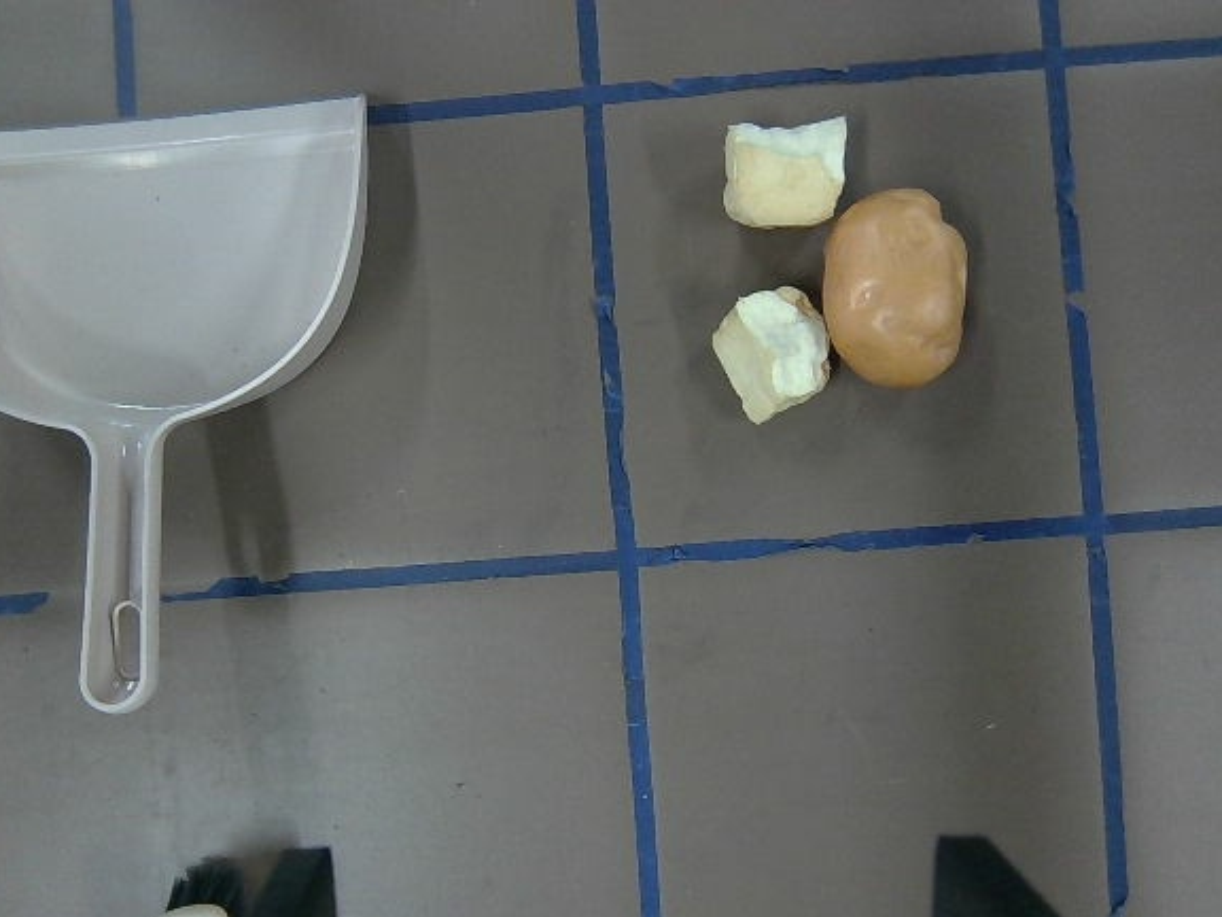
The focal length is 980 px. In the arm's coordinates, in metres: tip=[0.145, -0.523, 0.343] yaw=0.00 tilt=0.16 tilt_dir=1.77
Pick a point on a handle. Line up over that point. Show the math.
Handle: pixel (117, 673)
Going straight down, the gripper lands at: (603, 667)
Offset right in the picture ≈ -0.216 m
Offset up in the picture ≈ 0.006 m
Picture right, in the arm's axes = (cos(yaw), sin(yaw)) = (cos(0.00), sin(0.00)) = (1.000, 0.000)
Picture up, in the arm's axes = (-sin(yaw), cos(yaw)) = (0.000, 1.000)
Move = offset right * picture right + offset up * picture up = -0.216 * (1.000, 0.000) + 0.006 * (0.000, 1.000) = (-0.216, 0.006) m
Target = tip + move = (0.145, -0.523) + (-0.216, 0.006) = (-0.071, -0.517) m
Distance to move = sqrt((-0.216)^2 + 0.006^2) = 0.216 m
Already lined up (within 0.02 m)? 0.216 >= 0.02, so no
